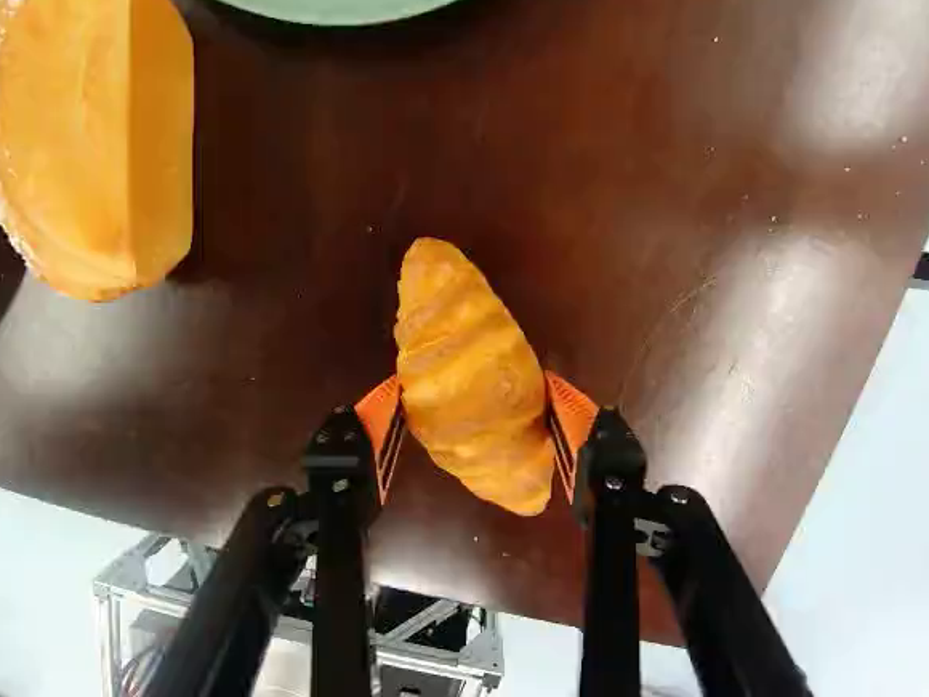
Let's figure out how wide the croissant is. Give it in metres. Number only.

0.061

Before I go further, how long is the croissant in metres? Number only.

0.116

